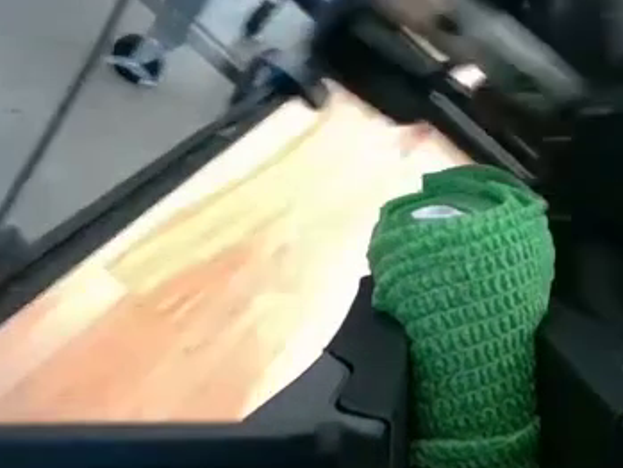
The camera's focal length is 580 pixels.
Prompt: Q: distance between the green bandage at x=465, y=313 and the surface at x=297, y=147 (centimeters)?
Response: The distance is about 33.4 cm.

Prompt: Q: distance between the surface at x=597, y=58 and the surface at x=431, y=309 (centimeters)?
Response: The distance is about 7.4 cm.

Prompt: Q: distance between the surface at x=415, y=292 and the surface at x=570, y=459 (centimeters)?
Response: The distance is about 2.9 cm.

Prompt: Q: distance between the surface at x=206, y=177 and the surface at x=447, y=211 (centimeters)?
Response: The distance is about 27.0 cm.

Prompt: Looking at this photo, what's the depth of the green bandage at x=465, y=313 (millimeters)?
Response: I'd say 80 mm.

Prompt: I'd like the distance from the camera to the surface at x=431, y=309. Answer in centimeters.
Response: 8.1 cm, roughly.

